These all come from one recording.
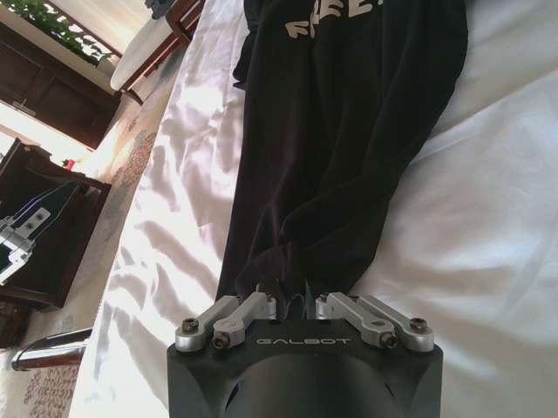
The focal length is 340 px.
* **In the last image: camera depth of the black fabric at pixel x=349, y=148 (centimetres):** 31.3
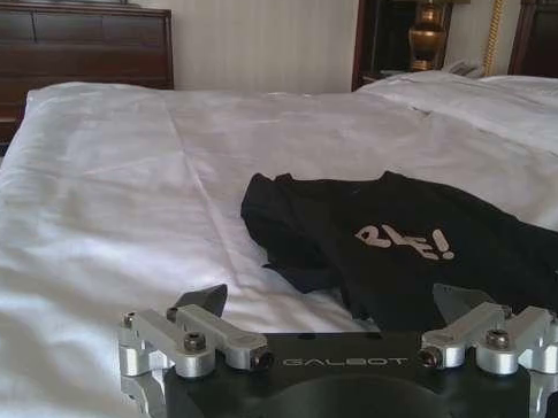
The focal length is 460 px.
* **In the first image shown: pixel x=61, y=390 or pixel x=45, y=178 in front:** pixel x=61, y=390
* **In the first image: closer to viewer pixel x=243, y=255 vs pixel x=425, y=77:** pixel x=425, y=77
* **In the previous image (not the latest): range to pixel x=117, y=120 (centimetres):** 441.1
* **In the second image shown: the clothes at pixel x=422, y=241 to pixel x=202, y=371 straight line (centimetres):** 48.6
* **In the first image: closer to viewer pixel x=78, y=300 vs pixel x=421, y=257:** pixel x=421, y=257
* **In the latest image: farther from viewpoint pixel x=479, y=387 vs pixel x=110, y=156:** pixel x=110, y=156
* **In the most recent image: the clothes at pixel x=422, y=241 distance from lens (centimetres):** 57.8
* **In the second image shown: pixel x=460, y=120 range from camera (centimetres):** 129.3
